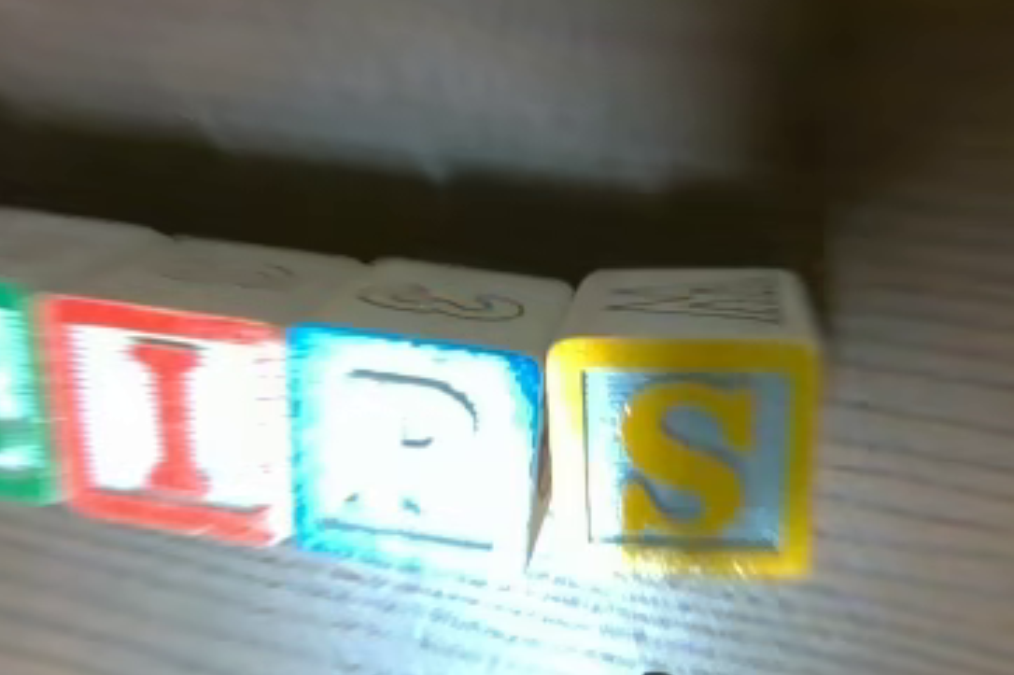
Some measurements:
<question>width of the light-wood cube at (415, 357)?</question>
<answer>0.030 metres</answer>
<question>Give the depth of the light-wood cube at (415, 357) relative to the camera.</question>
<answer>0.102 metres</answer>
